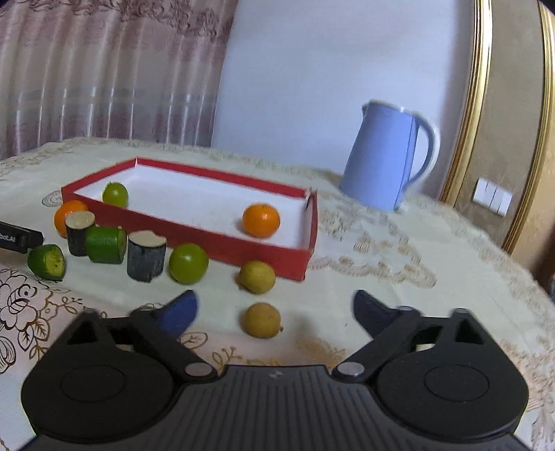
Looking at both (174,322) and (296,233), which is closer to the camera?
(174,322)

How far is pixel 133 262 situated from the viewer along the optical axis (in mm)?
195

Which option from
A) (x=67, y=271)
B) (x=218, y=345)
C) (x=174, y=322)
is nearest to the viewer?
(x=174, y=322)

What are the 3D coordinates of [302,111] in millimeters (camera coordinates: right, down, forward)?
(130, -565, 1139)

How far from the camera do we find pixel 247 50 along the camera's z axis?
113.4 cm

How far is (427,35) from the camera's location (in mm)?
727

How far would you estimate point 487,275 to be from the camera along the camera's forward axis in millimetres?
343

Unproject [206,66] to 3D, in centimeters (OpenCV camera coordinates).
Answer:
(-37.6, -90.3, 118.0)

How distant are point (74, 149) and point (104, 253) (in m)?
0.562

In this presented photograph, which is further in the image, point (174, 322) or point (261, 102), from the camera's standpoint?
point (261, 102)

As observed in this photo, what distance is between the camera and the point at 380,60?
0.886 metres

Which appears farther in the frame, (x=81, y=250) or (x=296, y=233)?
(x=296, y=233)

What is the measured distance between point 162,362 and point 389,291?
0.831 ft

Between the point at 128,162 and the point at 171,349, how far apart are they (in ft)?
1.360

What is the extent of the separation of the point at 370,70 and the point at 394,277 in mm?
1030

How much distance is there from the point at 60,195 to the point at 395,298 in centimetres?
48.0

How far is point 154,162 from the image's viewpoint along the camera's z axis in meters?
0.406

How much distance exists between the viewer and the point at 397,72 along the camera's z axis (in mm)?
870

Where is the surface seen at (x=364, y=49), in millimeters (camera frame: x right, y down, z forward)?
(398, -806, 896)

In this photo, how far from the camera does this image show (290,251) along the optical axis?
0.758 feet

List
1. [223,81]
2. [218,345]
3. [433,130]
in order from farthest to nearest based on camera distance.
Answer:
1. [223,81]
2. [433,130]
3. [218,345]

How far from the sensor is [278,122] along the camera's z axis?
47.49 inches

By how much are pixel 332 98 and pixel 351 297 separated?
1070 millimetres
